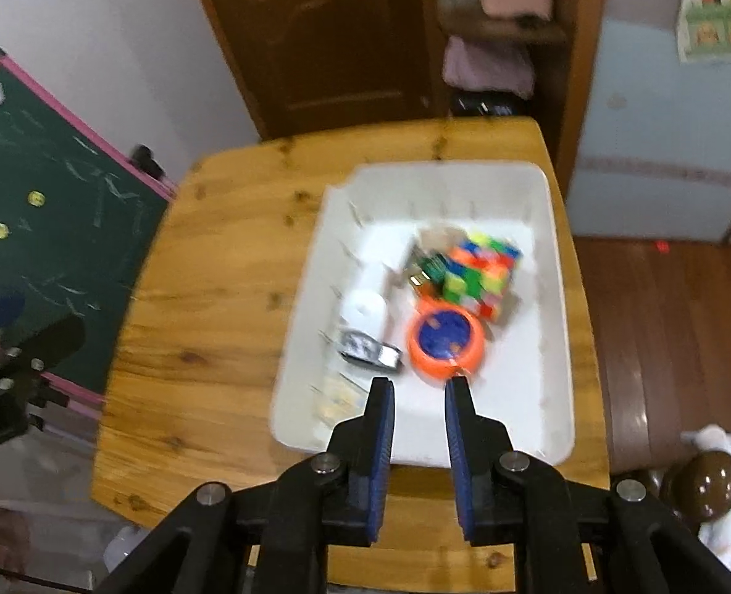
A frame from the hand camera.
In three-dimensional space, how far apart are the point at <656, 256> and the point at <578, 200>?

39.3 cm

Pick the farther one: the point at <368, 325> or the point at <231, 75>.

the point at <231, 75>

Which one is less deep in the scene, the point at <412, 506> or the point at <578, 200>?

the point at <412, 506>

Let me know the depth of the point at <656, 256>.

103.5 cm

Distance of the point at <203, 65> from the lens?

120.4 cm

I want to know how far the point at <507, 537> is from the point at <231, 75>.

178.3 cm

